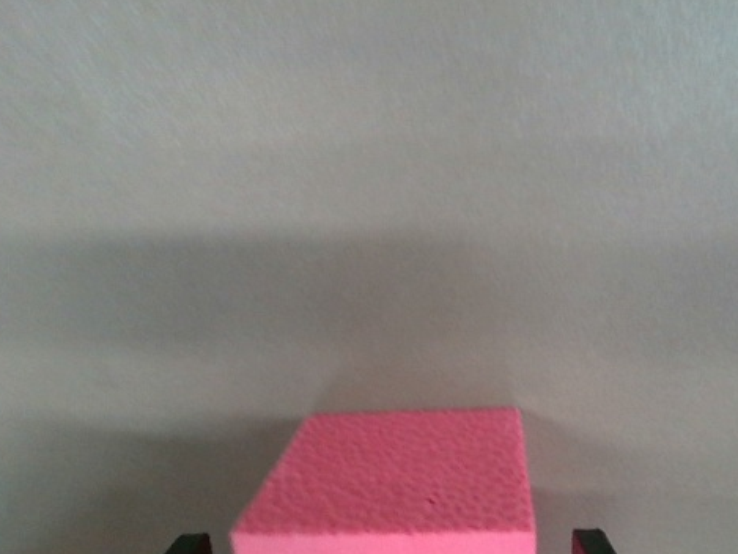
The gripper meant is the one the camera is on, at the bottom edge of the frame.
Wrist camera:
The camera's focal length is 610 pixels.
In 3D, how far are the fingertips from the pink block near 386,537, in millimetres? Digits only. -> 55
